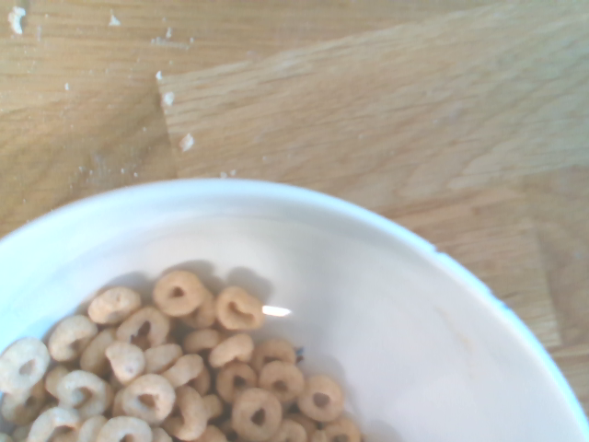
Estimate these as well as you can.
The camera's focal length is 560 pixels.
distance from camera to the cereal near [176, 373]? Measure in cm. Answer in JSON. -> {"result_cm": 14.6}
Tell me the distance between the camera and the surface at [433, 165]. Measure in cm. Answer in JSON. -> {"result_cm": 16.1}
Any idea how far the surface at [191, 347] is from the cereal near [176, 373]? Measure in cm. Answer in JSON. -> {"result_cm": 1.0}
